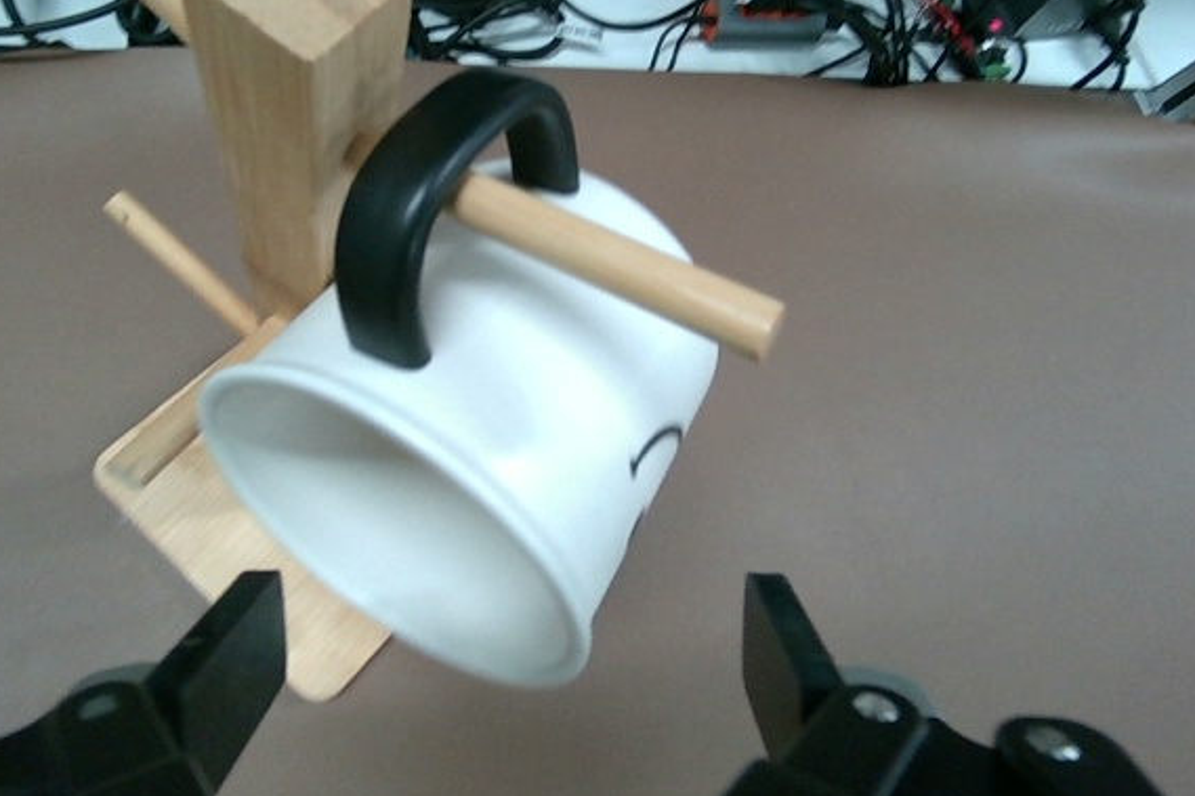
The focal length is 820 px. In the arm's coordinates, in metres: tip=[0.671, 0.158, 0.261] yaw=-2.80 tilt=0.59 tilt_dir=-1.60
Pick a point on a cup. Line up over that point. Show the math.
Cup: pixel (496, 471)
Where the gripper would land: (514, 619)
Offset right in the picture ~ -0.010 m
Offset up in the picture ~ 0.019 m
Picture right, in the arm's axes = (cos(yaw), sin(yaw)) = (cos(-2.80), sin(-2.80)) = (-0.942, -0.335)
Picture up, in the arm's axes = (-sin(yaw), cos(yaw)) = (0.335, -0.942)
Move = offset right * picture right + offset up * picture up = -0.010 * (-0.942, -0.335) + 0.019 * (0.335, -0.942) = (0.016, -0.015) m
Goal = tip + move = (0.671, 0.158) + (0.016, -0.015) = (0.687, 0.143) m
Distance to move = sqrt(0.016**2 + (-0.015)**2) = 0.022 m
Lined up already (within 0.02 m)? 0.022 >= 0.02, so no
